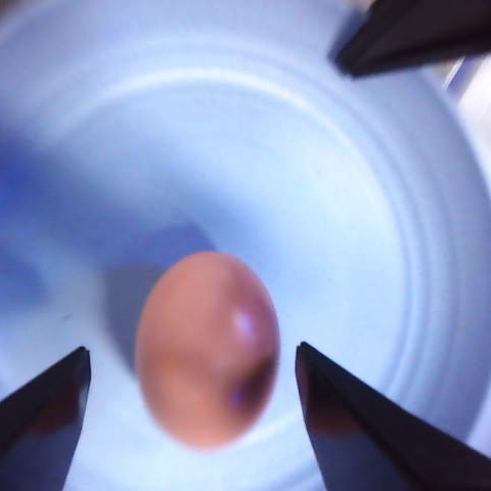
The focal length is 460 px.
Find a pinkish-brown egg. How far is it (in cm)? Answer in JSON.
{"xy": [206, 350], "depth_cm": 13.4}
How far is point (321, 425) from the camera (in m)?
0.106
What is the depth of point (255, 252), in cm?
17.0
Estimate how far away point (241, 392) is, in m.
0.134
